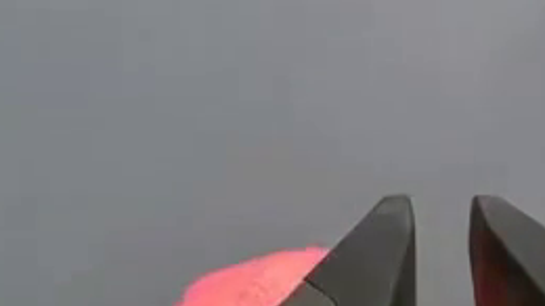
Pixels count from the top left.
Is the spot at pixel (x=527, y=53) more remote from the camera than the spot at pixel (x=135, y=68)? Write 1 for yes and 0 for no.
1
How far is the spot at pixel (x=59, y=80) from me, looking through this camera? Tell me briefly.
Close to 28.7 cm.
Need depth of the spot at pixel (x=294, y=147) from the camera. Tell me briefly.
29.3 cm.
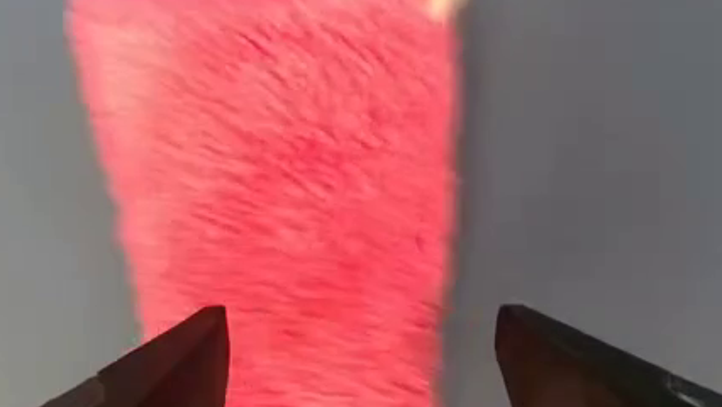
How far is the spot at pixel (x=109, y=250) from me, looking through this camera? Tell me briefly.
Close to 14.9 cm.
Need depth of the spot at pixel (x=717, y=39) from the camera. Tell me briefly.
12.1 cm.
